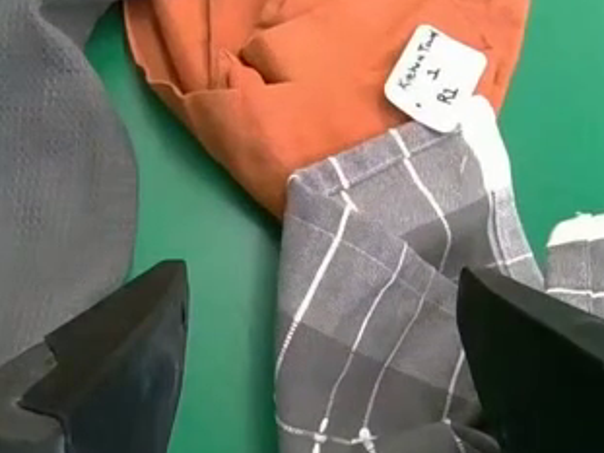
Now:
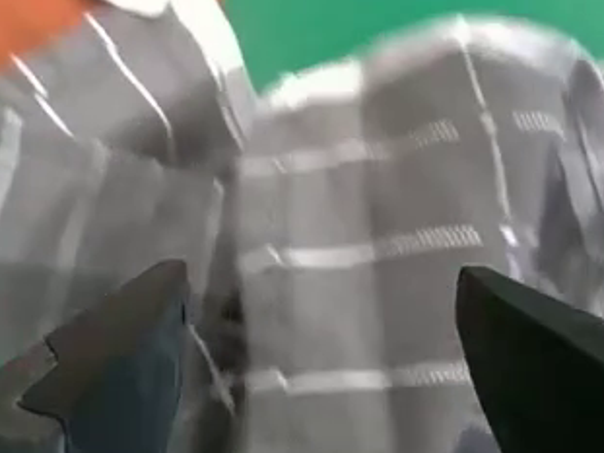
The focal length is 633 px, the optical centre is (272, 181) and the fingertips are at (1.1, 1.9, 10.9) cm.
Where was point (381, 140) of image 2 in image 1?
out of view
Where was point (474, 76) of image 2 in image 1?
out of view
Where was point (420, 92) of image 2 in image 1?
out of view
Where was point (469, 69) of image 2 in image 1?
out of view
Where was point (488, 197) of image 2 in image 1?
out of view
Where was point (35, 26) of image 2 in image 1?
[349, 133]
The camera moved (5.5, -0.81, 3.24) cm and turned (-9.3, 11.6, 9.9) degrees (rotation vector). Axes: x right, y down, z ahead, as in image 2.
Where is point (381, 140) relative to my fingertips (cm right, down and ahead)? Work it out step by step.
Same point in image 1: out of view, so can't triangulate
Depth ≈ 16.9 cm
Right of the camera = (x − centre x) × depth ÷ focal length = (381 − 272) × 16.9 ÷ 633 = 2.9 cm
Down from the camera = (y − centre y) × depth ÷ focal length = (140 − 181) × 16.9 ÷ 633 = -1.1 cm
From the fingertips = (right, down, depth) − fingertips = (2.9, -1.1, 16.9) − (1.1, 1.9, 10.9) = (1.8, -3.0, 6.0) cm
Between the fingers? no
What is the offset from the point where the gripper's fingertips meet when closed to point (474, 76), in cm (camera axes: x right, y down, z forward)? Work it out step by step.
Same point in image 1: out of view, so can't triangulate
Depth ≈ 16.9 cm
Right of the camera = (x − centre x) × depth ÷ focal length = (474 − 272) × 16.9 ÷ 633 = 5.4 cm
Down from the camera = (y − centre y) × depth ÷ focal length = (76 − 181) × 16.9 ÷ 633 = -2.8 cm
From the fingertips = (right, down, depth) − fingertips = (5.4, -2.8, 16.9) − (1.1, 1.9, 10.9) = (4.3, -4.7, 6.0) cm
Between the fingers? no
